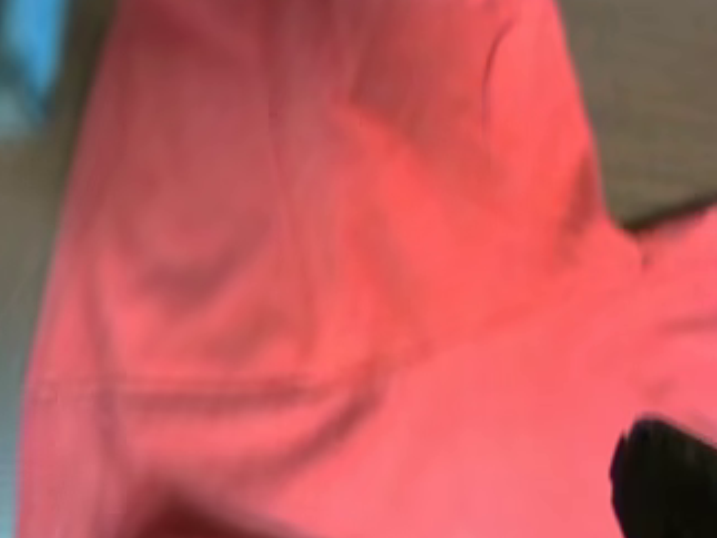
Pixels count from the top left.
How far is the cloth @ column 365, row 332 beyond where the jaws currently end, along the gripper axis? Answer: Approx. 14.3 cm.
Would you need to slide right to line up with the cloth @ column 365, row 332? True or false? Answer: True
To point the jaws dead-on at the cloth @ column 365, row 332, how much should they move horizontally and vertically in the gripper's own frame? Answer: Right by 3.3 cm and down by 8.4 cm.
